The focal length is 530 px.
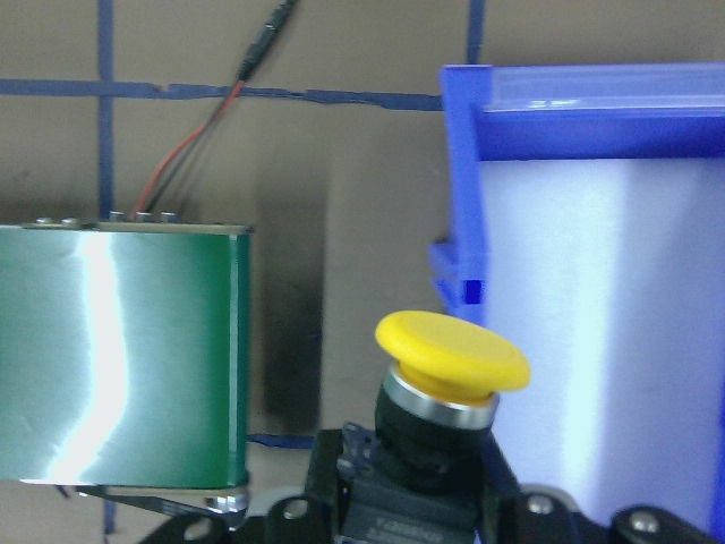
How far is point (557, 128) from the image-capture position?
11.33 inches

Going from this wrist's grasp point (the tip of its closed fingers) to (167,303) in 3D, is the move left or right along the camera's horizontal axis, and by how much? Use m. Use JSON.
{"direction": "left", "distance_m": 0.121}

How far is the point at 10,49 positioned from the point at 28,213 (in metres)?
0.11

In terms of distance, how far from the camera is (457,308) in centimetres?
24.8

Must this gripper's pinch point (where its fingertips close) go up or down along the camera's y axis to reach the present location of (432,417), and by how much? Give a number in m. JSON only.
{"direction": "up", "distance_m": 0.023}

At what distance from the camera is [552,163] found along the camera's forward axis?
1.060ft

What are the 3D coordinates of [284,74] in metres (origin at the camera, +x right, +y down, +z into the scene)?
(-0.053, -0.131, 0.348)

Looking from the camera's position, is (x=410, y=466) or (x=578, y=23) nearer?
(x=410, y=466)

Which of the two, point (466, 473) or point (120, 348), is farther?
point (120, 348)

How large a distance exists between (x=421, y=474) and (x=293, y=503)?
3.3 centimetres

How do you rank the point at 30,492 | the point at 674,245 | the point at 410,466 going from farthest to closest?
the point at 30,492, the point at 674,245, the point at 410,466

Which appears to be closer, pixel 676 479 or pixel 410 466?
pixel 410 466

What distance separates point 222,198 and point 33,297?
128 mm

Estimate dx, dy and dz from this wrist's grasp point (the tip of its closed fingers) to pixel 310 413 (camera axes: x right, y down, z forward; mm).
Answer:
(-51, 44, 220)

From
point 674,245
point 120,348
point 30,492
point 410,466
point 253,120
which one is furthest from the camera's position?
point 30,492

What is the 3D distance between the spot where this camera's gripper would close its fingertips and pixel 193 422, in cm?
17.9

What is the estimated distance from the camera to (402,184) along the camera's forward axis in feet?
1.15

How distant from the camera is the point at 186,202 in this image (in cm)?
36.0

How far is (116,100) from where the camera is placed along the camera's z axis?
353 millimetres

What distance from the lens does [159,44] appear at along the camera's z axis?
34.7 centimetres

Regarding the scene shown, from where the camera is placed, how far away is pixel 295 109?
0.35m

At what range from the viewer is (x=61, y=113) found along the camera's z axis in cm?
35.5

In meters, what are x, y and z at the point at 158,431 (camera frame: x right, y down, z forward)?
(-0.118, 0.091, 0.300)

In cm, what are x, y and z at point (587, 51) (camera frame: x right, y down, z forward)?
(14.4, -14.3, 34.1)

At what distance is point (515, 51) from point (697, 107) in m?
0.12

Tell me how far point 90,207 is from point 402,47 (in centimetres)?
23.7

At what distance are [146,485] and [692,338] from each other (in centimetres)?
34.1
